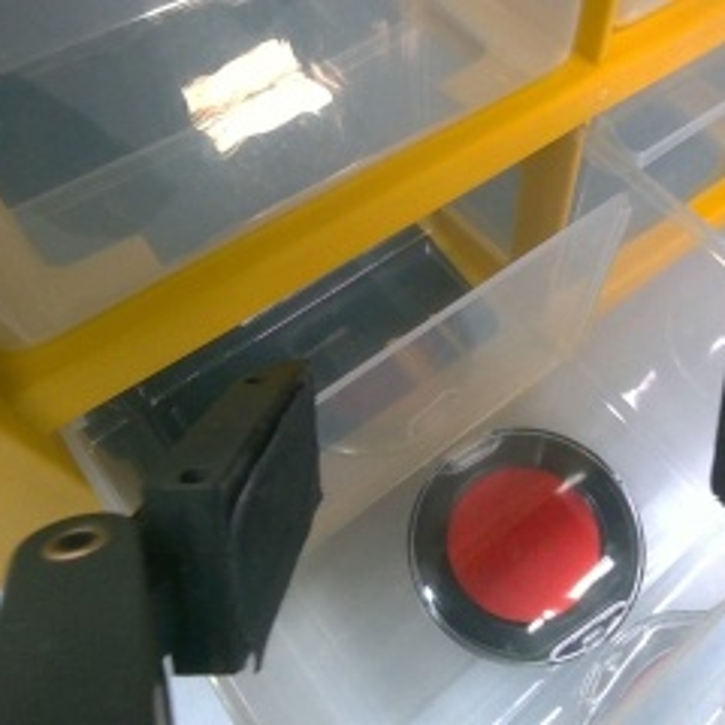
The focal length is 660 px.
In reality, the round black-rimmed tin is 6.0 cm wide.
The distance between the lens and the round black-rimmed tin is 17.4 cm.
